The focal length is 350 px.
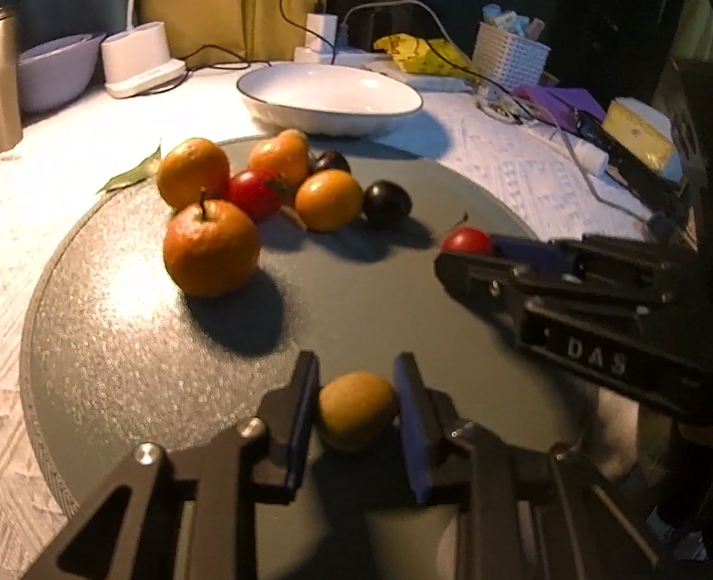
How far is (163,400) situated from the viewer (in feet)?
0.374

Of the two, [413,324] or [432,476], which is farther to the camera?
[413,324]

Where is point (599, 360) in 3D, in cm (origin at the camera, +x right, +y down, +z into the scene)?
(6.7, 2.0, 7.7)

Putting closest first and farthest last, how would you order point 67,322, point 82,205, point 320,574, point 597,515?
point 597,515 < point 320,574 < point 67,322 < point 82,205

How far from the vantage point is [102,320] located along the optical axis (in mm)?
128

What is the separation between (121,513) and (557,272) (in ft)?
0.625

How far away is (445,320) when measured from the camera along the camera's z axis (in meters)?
0.162

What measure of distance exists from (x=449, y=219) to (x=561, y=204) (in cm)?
14.1

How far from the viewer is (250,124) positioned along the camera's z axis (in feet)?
0.887

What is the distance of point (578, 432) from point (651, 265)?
3.36 inches

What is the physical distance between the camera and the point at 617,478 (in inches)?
4.59

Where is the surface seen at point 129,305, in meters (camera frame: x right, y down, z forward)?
(-0.106, 0.008, 0.136)

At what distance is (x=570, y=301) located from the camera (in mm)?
101

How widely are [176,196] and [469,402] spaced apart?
0.565 feet

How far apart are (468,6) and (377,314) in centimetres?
74.0

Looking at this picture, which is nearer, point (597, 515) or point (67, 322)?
point (597, 515)

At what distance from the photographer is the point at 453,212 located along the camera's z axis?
0.727 feet

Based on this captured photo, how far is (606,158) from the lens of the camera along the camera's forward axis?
31.4cm

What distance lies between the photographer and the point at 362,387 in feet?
0.334

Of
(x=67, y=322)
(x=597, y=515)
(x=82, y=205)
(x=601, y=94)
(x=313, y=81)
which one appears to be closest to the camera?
(x=597, y=515)

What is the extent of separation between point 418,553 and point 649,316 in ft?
0.354

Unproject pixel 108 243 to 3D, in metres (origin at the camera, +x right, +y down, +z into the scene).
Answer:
(-0.139, -0.025, 0.157)
